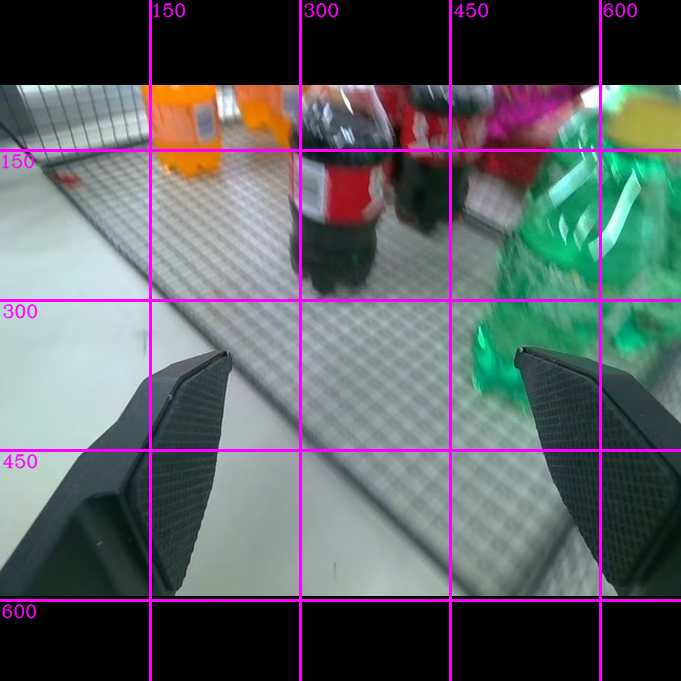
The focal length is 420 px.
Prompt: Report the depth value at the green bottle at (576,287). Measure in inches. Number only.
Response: 7.1

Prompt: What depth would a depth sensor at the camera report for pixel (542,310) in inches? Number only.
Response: 7.7

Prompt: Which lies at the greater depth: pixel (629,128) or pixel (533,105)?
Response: pixel (533,105)

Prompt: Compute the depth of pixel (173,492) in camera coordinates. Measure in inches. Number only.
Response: 2.6

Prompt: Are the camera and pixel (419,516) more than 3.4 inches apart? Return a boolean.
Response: True

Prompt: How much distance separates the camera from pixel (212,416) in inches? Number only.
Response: 3.5

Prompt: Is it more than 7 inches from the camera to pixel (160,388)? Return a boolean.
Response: False

